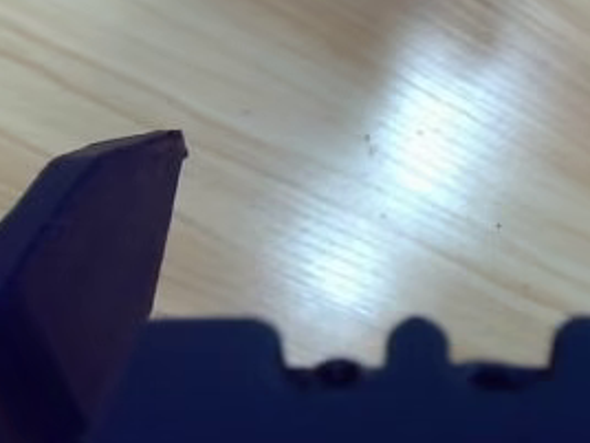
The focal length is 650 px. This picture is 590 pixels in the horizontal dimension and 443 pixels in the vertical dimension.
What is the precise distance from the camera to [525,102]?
0.727ft

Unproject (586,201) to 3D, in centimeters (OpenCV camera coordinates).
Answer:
(10.9, -0.7, 23.3)

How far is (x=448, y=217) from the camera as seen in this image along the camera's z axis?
0.241 metres

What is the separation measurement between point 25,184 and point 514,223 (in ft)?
0.579

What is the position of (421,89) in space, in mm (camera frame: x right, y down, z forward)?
(44, -46, 224)

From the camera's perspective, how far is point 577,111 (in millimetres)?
220

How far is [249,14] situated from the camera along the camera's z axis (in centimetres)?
22.1

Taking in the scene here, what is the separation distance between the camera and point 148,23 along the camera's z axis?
8.89 inches

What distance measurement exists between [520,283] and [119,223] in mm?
188

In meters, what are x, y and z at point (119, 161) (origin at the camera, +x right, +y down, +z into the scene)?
(-0.024, -0.009, 0.098)

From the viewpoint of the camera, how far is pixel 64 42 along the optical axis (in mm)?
231

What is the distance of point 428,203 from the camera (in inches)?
9.42

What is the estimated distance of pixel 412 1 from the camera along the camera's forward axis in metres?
0.213

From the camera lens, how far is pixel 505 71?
0.218 m
